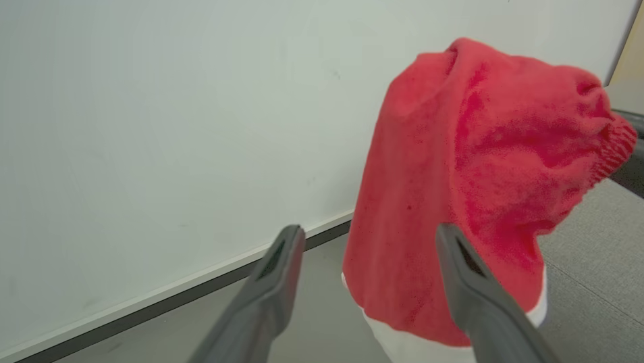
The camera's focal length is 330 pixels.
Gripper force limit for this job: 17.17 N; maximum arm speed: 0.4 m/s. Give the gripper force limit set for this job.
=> 17.17 N
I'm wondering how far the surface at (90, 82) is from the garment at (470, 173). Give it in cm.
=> approximately 57.3 cm
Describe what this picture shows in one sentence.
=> A fuzzy red item with white trim hangs in front of a pale wall and grey surface, with two dark gripper fingers in the foreground.
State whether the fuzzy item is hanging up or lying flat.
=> Hanging up
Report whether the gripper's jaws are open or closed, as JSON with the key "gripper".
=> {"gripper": "open"}
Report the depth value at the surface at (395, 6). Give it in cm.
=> approximately 70.5 cm
